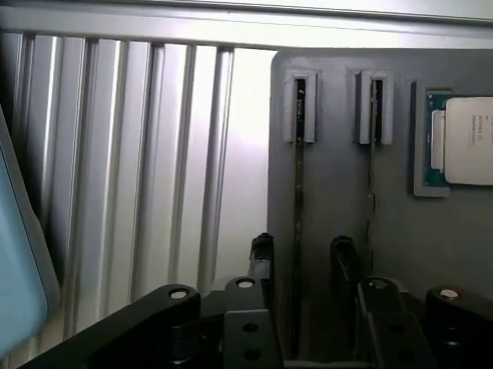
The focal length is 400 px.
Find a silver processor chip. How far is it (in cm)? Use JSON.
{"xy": [486, 139], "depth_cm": 18.6}
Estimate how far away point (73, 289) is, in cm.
23.1
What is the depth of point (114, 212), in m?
0.23
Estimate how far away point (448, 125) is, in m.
0.19
